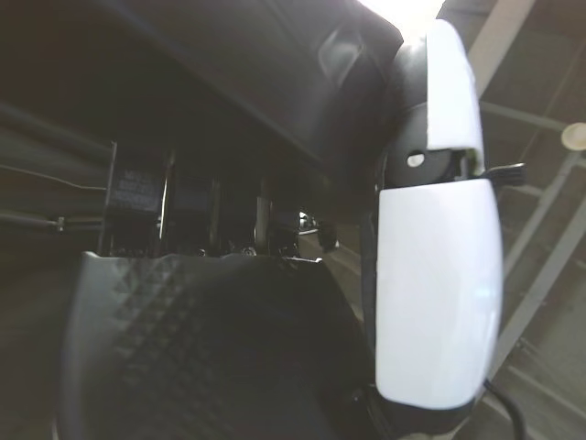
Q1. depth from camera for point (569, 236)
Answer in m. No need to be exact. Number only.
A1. 1.9

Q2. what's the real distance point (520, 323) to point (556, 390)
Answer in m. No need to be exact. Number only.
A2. 0.6

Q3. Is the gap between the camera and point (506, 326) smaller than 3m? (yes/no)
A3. yes

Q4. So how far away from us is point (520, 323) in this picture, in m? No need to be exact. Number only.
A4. 1.9

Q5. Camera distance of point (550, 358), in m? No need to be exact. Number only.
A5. 2.0

